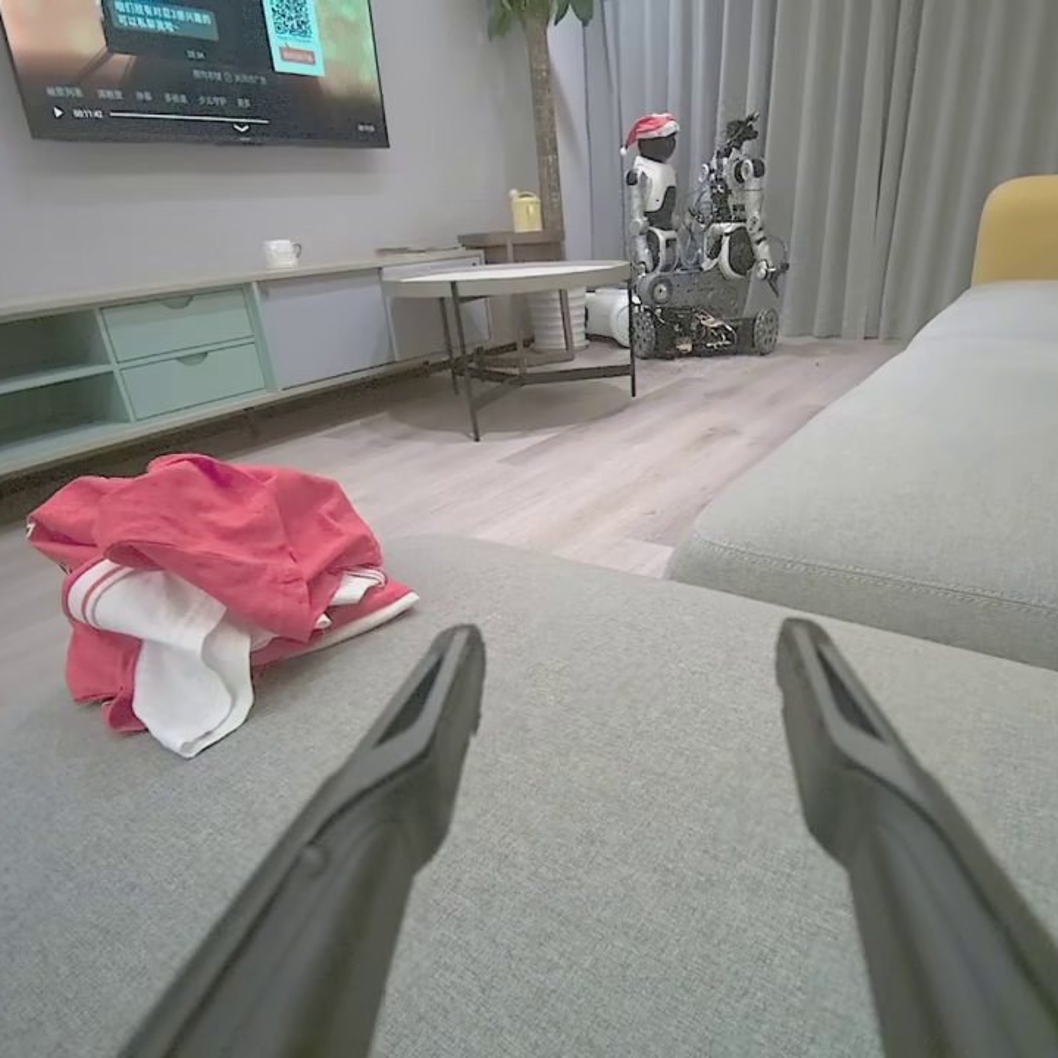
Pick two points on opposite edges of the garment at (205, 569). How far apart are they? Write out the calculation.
Physical span ≈ 19.2 cm
Edges: (66, 666), (332, 482)
Span in pixels = sqrt((332 - 66)^2 + (666 - 482)^2) = 323 px
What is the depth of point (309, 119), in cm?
243.6
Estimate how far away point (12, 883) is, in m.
0.304
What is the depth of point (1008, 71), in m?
2.916
